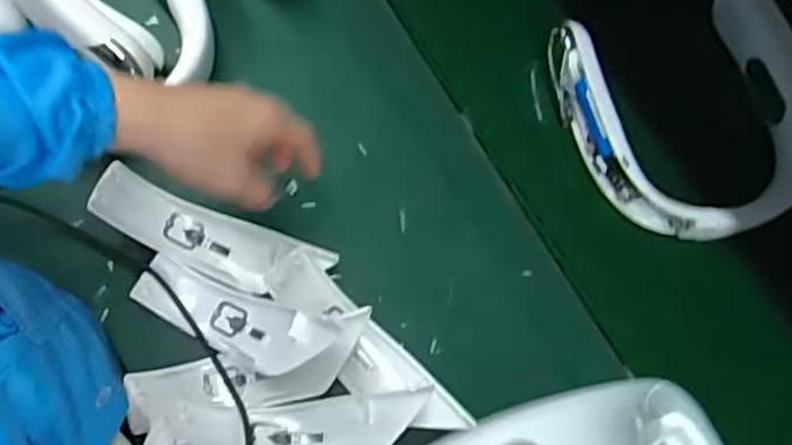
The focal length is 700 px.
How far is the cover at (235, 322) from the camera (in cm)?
50.5
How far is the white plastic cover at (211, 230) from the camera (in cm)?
52.6
